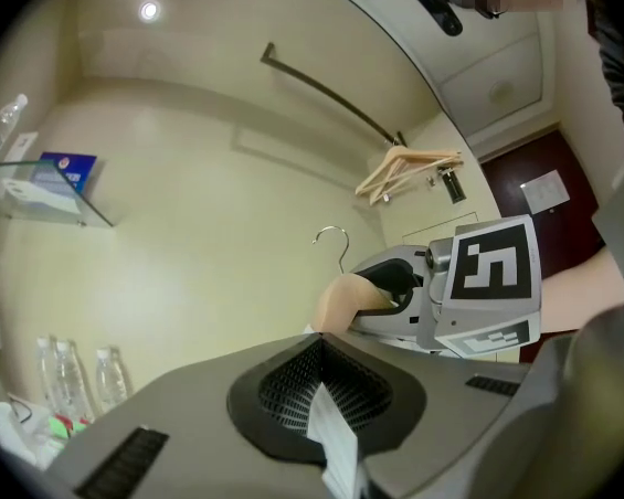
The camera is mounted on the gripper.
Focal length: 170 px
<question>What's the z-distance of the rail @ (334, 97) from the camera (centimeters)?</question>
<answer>It's roughly 44.8cm from the lens.</answer>
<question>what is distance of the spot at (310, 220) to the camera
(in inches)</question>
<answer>24.0in from the camera.</answer>
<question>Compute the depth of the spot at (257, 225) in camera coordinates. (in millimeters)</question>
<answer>Roughly 488mm.</answer>
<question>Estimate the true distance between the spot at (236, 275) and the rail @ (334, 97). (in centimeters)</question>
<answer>They're about 64.3cm apart.</answer>
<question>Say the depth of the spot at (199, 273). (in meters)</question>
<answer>I'd say 0.368m.</answer>
